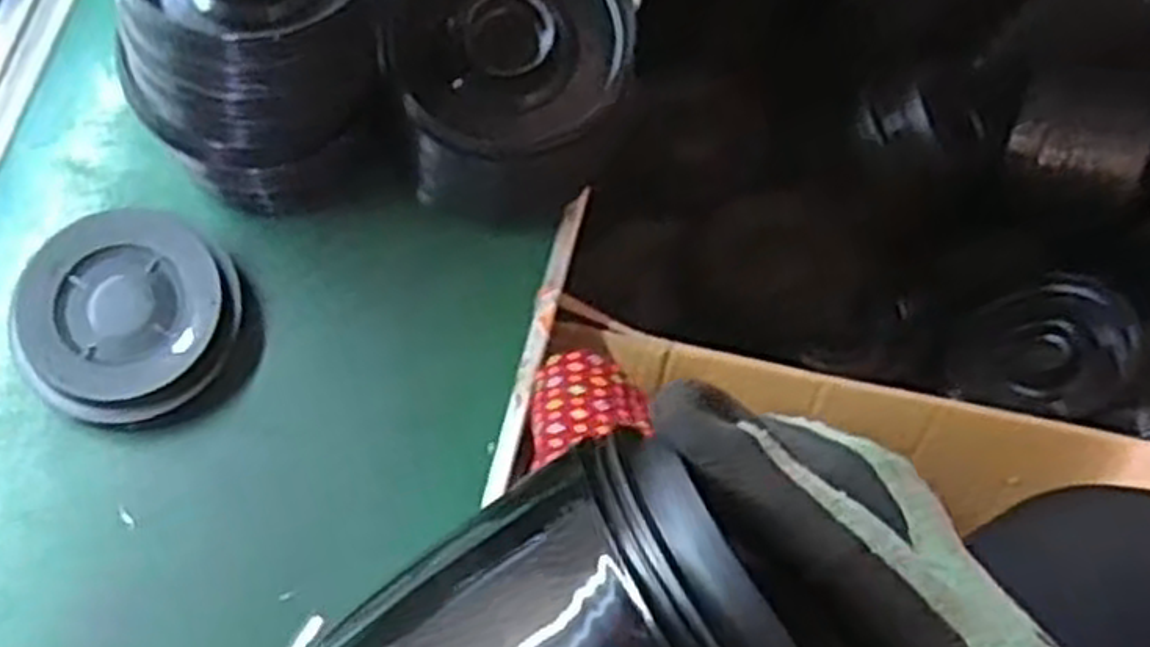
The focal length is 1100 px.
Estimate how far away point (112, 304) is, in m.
0.57
